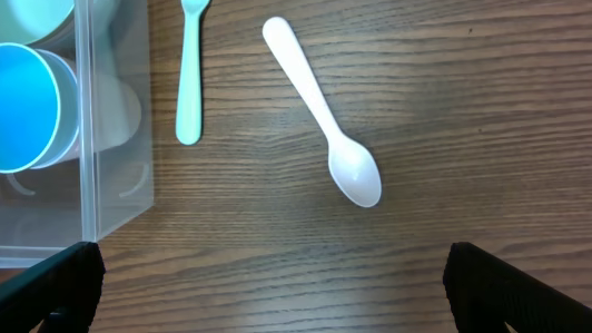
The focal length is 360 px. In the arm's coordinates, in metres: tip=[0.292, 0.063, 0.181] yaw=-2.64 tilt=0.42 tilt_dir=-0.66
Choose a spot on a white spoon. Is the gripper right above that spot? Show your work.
White spoon: at (352, 164)
Where the gripper would land: (311, 165)
Error right in the image ≈ 0.030 m
Error up in the image ≈ 0.003 m
Image right, in the arm's axes = (cos(yaw), sin(yaw)) = (cos(-2.64), sin(-2.64)) = (-0.877, -0.481)
Image up, in the arm's axes = (-sin(yaw), cos(yaw)) = (0.481, -0.877)
Move = error right × image right + error up × image up = 0.030 × (-0.877, -0.481) + 0.003 × (0.481, -0.877) = (-0.025, -0.017) m
Goal = tip + move = (0.292, 0.063) + (-0.025, -0.017) = (0.267, 0.046) m
Distance to move = √((-0.025)² + (-0.017)²) = 0.030 m
Lined up (within 0.02 m)? 0.030 ≥ 0.02, so no
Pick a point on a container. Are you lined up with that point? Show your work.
Container: at (32, 211)
Where the gripper would land: (311, 165)
Error right in the image ≈ -0.254 m
Error up in the image ≈ -0.051 m
Image right, in the arm's axes = (cos(yaw), sin(yaw)) = (cos(-2.64), sin(-2.64)) = (-0.877, -0.481)
Image up, in the arm's axes = (-sin(yaw), cos(yaw)) = (0.481, -0.877)
Move = error right × image right + error up × image up = -0.254 × (-0.877, -0.481) + (-0.051) × (0.481, -0.877) = (0.198, 0.167) m
Goal = tip + move = (0.292, 0.063) + (0.198, 0.167) = (0.490, 0.230) m
Distance to move = √(0.198² + 0.167²) = 0.259 m
Lined up (within 0.02 m)? 0.259 ≥ 0.02, so no
